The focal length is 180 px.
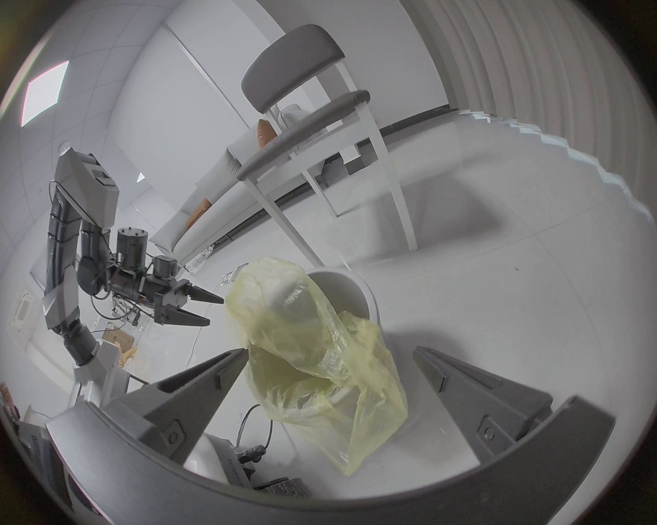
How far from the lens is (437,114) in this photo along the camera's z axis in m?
1.346

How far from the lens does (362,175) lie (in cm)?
113.7

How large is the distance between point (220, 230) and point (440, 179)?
6.289 feet

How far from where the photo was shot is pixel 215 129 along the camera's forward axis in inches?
61.74

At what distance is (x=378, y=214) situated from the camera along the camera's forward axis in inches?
29.15

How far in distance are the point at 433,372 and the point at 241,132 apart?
240.9 centimetres

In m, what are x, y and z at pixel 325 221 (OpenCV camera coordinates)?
(-0.011, -0.226, 0.951)

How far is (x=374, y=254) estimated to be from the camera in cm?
59.8

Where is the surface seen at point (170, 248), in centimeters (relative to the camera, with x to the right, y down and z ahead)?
(-219.0, -19.1, 197.0)

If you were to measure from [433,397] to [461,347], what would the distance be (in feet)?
0.382

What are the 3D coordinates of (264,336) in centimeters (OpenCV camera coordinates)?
(-7.6, 8.9, 19.8)

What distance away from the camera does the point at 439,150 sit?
2.746ft

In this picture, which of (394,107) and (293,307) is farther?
(394,107)

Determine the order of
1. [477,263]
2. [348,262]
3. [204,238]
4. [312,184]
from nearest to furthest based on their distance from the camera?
[477,263] → [348,262] → [312,184] → [204,238]

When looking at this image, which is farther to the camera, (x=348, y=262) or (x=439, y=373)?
(x=348, y=262)

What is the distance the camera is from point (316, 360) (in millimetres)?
176

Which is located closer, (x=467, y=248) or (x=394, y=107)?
(x=467, y=248)

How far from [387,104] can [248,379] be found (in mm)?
2261

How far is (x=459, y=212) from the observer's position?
50.3 cm

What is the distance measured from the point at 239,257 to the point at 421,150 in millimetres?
1551

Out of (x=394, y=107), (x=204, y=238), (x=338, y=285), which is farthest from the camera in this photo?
(x=204, y=238)

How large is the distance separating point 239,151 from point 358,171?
1.302 meters

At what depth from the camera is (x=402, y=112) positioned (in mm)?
1423
